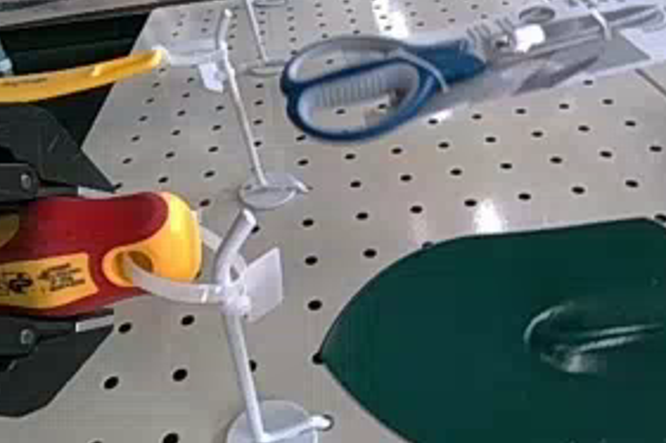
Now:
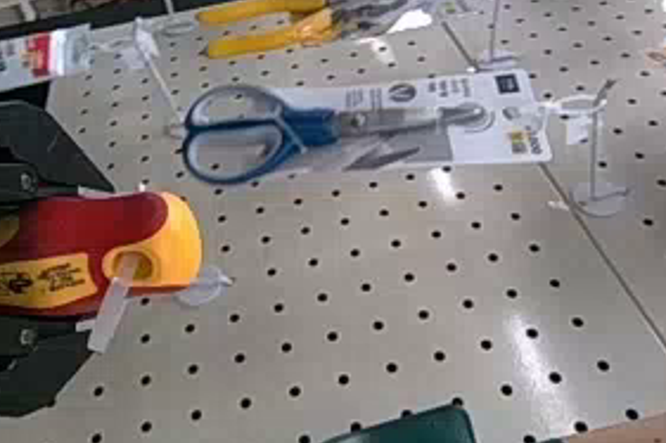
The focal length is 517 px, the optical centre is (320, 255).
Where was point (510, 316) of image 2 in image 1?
hidden
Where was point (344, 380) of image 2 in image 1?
hidden
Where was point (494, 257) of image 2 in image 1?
[633, 185]
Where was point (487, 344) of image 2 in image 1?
hidden
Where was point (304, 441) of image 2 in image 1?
hidden
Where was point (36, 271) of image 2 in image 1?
moved
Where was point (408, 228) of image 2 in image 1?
[522, 154]
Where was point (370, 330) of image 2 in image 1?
hidden
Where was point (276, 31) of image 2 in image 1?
out of view
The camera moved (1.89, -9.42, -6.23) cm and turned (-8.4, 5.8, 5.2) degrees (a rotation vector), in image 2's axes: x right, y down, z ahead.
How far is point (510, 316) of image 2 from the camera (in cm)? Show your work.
In image 1: hidden, so can't triangulate
Estimated depth ≈ 31.6 cm
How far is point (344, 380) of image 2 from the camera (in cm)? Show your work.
In image 1: hidden, so can't triangulate
Estimated depth ≈ 30.3 cm
